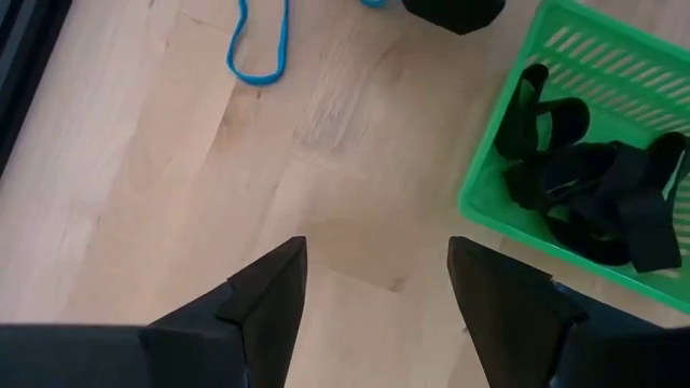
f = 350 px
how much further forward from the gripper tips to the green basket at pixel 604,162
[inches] 3.7 in
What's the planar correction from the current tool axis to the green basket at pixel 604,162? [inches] 5.2 in to the right; 0.3 in up
